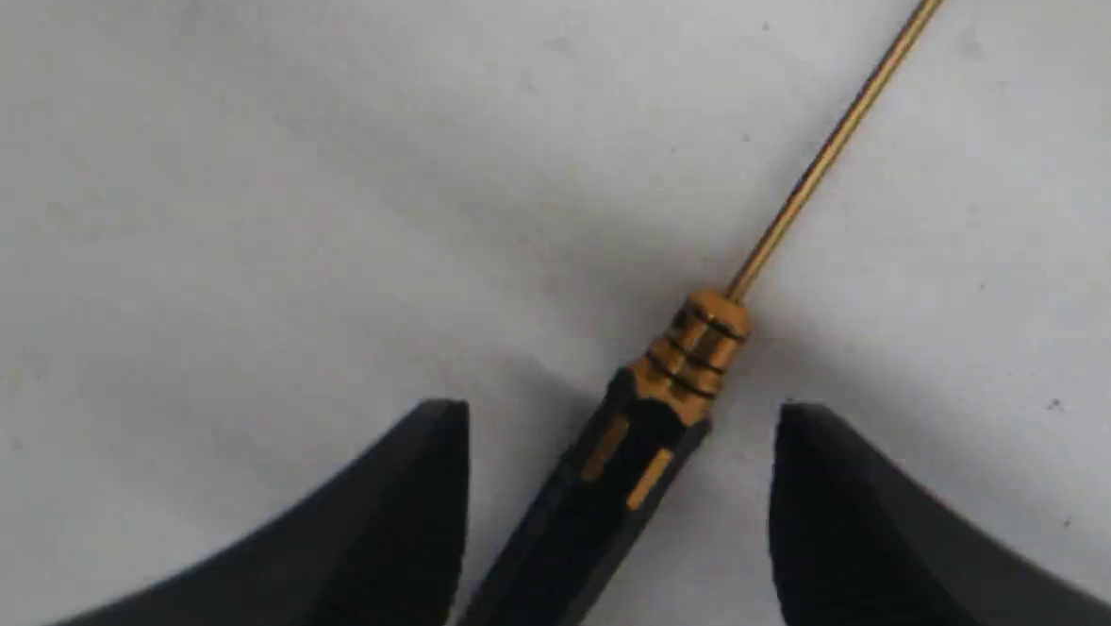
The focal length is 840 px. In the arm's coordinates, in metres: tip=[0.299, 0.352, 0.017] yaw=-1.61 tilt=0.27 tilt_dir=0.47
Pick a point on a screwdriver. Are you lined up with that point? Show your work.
Screwdriver: at (651, 432)
Going straight down, the gripper lands at: (633, 422)
Gap right in the image ≈ 0.003 m
Gap up in the image ≈ -0.001 m
Image right, in the arm's axes = (cos(yaw), sin(yaw)) = (cos(-1.61), sin(-1.61)) = (-0.039, -0.999)
Image up, in the arm's axes = (-sin(yaw), cos(yaw)) = (0.999, -0.039)
Move = gap right × image right + gap up × image up = 0.003 × (-0.039, -0.999) + (-0.001) × (0.999, -0.039) = (-0.001, -0.003) m
Target = tip + move = (0.299, 0.352) + (-0.001, -0.003) = (0.298, 0.349) m
Length of the move = √((-0.001)² + (-0.003)²) = 0.003 m
Lined up (within 0.02 m)? 0.003 < 0.02, so yes
